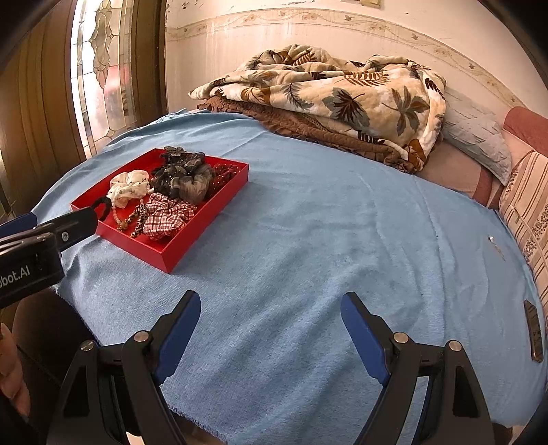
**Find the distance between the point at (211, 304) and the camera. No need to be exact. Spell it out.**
one hundred ninety-six millimetres

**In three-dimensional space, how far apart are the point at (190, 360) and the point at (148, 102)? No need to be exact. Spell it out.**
one thousand two hundred ninety-nine millimetres

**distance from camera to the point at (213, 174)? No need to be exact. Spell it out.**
three hundred seven millimetres

